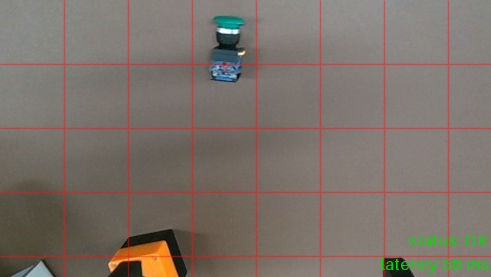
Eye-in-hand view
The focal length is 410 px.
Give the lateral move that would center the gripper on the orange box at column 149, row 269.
Left 17.3 centimeters.
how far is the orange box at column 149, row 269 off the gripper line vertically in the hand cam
Down 18.4 centimeters.
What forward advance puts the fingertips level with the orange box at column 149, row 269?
About 35.8 centimeters.
